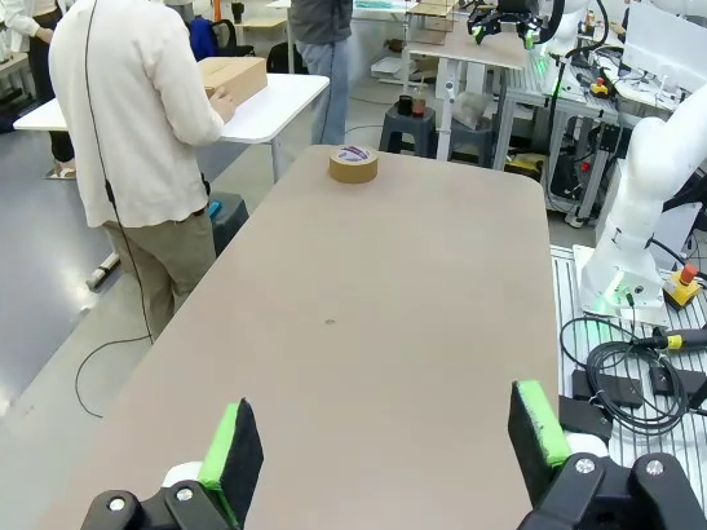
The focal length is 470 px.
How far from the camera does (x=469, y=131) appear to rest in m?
2.545

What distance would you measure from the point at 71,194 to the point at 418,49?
2.355 meters

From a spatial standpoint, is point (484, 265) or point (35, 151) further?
point (35, 151)

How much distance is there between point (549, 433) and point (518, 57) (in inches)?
93.37

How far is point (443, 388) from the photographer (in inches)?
24.54

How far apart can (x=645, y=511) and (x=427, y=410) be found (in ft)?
1.761

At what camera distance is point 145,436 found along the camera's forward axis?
21.35 inches

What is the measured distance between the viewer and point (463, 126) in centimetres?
259.8

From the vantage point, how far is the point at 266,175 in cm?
279.6

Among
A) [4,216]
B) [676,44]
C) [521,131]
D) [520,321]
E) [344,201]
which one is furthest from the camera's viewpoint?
[521,131]

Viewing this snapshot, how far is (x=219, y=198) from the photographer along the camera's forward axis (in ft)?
6.113

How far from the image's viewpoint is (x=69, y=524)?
43.2 centimetres

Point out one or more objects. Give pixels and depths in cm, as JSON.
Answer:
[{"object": "brown tape roll", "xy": [352, 163], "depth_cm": 100.4}]

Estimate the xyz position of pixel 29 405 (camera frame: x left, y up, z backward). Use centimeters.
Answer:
(128.9, -56.4, -149.0)

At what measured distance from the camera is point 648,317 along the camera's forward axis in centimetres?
90.4

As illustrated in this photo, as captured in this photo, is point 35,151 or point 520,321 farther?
point 35,151

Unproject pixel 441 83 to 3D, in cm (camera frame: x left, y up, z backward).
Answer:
(-44.8, 91.3, -221.2)

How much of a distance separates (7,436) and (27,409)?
5.92 inches
